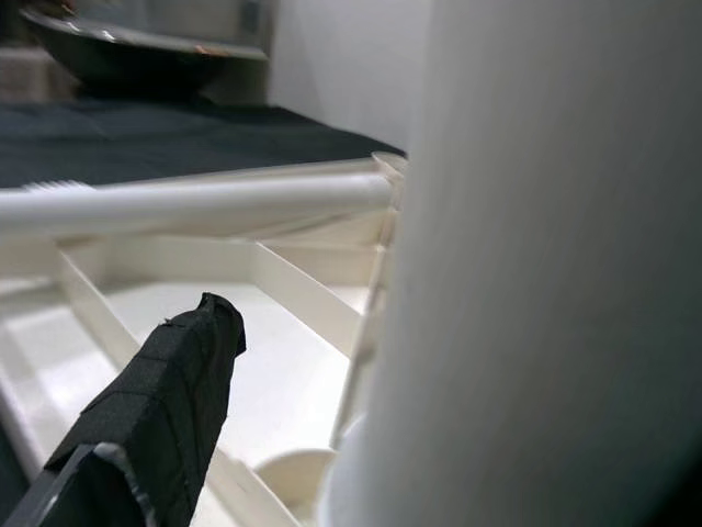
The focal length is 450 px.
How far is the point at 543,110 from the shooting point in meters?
0.060

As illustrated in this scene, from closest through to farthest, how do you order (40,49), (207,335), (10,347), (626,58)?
(626,58), (207,335), (10,347), (40,49)

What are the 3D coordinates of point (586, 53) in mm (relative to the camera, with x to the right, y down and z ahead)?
(28, -26, 56)

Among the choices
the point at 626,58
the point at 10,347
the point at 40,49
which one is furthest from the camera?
the point at 40,49

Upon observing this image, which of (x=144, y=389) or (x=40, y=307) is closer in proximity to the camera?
(x=144, y=389)

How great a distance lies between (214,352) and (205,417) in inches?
0.47

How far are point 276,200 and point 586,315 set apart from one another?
319 millimetres

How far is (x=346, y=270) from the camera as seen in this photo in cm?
32.4

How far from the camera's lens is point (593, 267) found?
0.061 meters

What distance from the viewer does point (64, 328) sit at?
23.6 cm

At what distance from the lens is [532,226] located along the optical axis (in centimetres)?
6.4

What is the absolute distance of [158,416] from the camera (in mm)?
64

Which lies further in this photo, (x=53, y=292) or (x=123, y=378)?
(x=53, y=292)

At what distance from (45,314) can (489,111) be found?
26.3cm

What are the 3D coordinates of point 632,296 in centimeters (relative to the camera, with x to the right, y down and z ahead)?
(3.6, 0.5, 6.0)

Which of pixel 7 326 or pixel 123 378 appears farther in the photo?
pixel 7 326

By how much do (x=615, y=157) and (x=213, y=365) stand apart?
2.92 inches

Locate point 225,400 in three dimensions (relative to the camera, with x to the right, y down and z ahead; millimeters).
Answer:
(-28, 28, 91)

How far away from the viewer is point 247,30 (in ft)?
2.793

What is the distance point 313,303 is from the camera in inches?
10.71

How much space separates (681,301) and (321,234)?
1.046ft

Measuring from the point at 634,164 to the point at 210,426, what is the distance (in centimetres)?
7.9

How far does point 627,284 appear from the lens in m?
0.060
